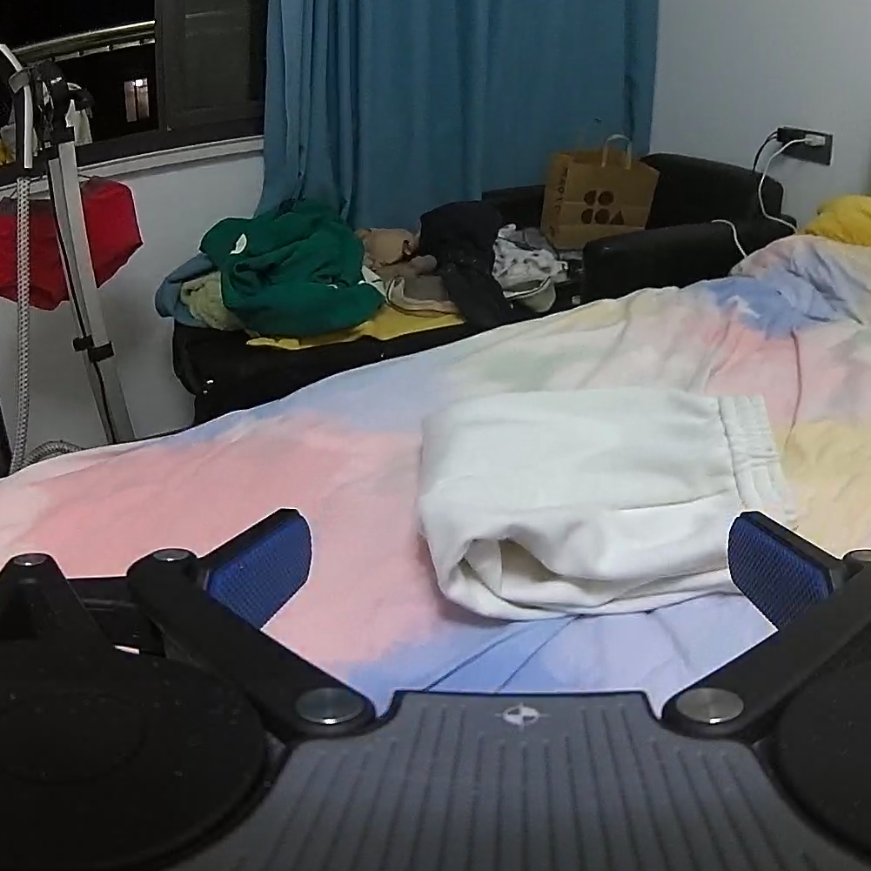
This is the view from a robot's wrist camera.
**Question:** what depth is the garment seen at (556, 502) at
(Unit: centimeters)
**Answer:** The depth is 53.3 centimeters.

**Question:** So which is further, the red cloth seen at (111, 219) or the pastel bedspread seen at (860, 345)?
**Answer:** The red cloth, by depth.

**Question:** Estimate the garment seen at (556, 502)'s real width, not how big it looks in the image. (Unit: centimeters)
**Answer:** Just about 29.9 centimeters.

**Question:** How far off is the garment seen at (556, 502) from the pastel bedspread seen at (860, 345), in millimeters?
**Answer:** 634 millimeters or so.

